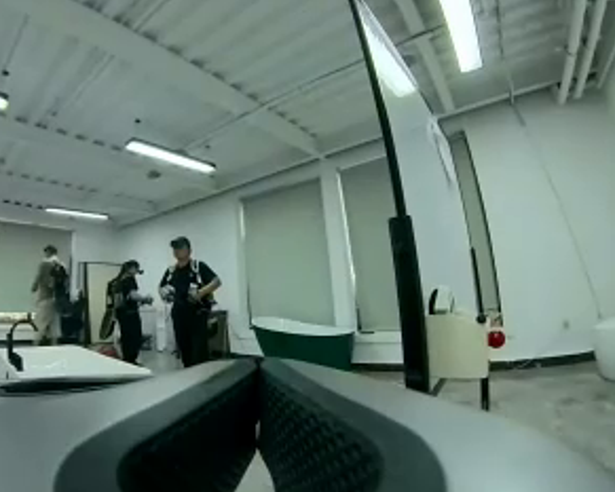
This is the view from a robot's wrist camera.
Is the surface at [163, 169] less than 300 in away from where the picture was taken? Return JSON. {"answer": true}
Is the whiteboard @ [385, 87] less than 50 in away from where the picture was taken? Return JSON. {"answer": true}
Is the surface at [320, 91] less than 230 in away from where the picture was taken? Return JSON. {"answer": true}
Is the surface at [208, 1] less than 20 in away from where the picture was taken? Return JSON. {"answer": false}
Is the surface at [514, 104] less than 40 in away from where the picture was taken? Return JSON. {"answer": false}
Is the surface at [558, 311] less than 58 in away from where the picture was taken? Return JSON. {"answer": false}
